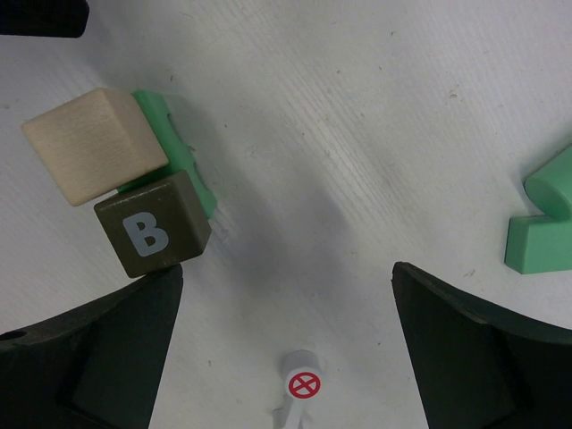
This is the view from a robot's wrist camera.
How far across, left or right, is the red crossed circle at (304, 386) from the jaws? In cm, please. Answer: 0.8 to the right
how far from the tan cube at (95, 143) are the gripper tips right now
In cm, please. Number only. Answer: 8.4
How far is it from the fingertips to the light green block at (183, 165)? In cm, please. Number only. Answer: 6.1
distance camera the red crossed circle at (304, 386)
In cm, please. Number only. Answer: 19.6
